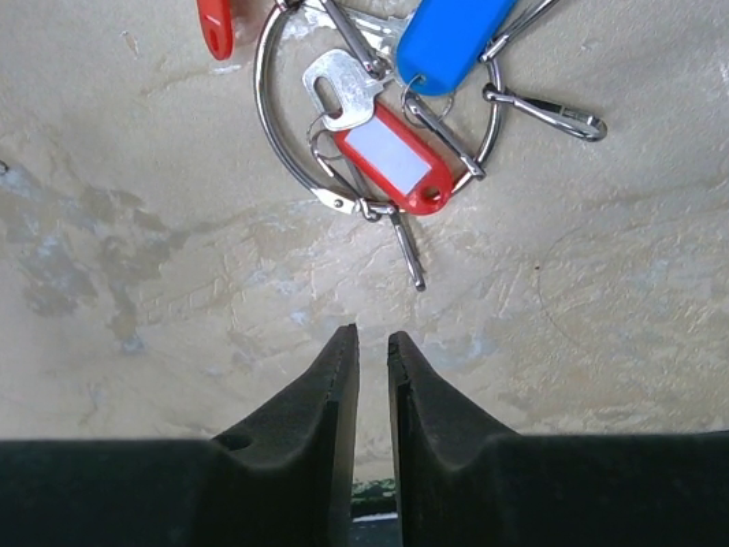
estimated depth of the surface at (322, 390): 10.0 cm
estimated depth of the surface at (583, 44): 15.5 cm
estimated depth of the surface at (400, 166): 18.6 cm
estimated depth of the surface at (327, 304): 24.3 cm
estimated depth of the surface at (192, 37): 18.6 cm
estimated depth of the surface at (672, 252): 18.5 cm
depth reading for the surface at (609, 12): 14.9 cm
